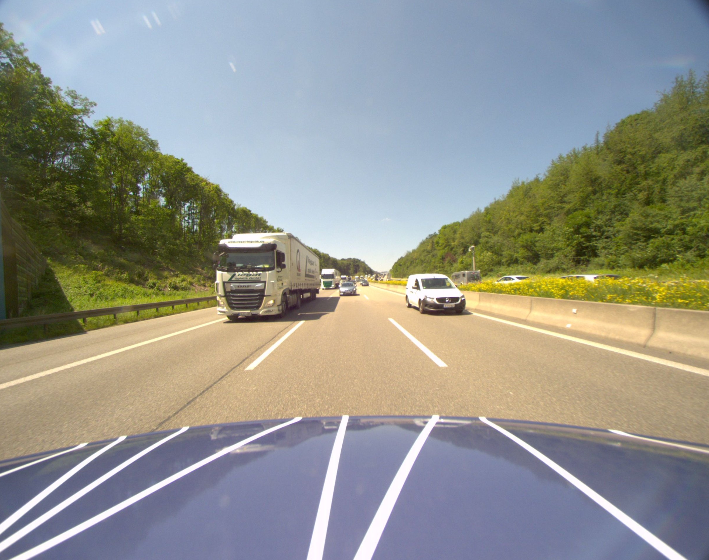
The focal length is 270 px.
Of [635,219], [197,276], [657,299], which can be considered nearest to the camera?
[657,299]

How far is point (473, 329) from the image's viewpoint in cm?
871

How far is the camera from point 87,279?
21.7 m

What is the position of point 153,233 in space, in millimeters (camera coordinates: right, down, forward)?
(-36616, -8400, 47206)

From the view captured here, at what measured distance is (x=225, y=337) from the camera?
8.39m

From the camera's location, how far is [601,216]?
3820 centimetres

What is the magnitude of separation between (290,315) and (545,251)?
50.8 meters

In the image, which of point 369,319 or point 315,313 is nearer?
point 369,319

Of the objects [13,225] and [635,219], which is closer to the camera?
[13,225]

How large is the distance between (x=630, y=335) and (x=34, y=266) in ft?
90.9

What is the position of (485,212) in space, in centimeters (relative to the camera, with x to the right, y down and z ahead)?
(3869, -1999, 8082)

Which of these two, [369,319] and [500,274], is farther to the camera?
[500,274]

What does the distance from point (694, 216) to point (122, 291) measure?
168 ft

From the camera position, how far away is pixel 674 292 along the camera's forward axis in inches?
224

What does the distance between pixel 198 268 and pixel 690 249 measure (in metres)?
66.3

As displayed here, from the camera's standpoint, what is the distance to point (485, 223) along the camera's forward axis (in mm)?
79799

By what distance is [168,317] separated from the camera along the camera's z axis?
14.2 meters

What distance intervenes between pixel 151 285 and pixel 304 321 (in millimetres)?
25283

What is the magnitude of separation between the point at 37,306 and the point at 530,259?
66.9 metres

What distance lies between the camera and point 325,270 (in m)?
51.3

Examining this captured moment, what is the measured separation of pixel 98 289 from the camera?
62.3 feet

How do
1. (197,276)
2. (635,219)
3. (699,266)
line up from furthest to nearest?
(197,276), (635,219), (699,266)

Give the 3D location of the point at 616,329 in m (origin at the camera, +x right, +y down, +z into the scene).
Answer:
(5.85, 1.11, 6.18)
